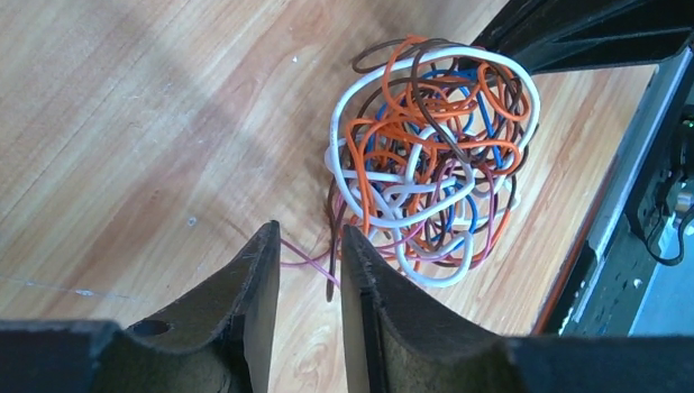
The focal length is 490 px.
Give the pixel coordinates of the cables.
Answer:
(425, 157)

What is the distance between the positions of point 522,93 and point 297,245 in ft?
0.34

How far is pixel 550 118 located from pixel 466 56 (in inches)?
6.37

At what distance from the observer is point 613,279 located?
0.41m

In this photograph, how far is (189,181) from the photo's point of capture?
0.16 meters

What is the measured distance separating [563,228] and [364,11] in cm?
22.8

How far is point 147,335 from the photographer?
0.226 ft

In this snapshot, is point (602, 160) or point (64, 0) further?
point (602, 160)

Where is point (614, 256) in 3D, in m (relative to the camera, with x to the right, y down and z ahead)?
(0.218, 0.049, 0.412)

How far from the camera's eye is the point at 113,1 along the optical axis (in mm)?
132

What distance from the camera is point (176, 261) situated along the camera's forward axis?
0.16m

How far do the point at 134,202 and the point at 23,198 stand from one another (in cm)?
3.0

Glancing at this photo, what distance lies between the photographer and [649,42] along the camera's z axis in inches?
7.61

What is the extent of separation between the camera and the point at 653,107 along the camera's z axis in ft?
1.36

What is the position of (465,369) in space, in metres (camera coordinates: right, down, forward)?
(0.010, 0.015, 0.043)

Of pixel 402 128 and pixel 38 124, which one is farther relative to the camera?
pixel 402 128

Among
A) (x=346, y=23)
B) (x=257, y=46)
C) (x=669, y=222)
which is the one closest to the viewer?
(x=257, y=46)

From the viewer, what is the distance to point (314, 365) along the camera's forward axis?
21.1cm
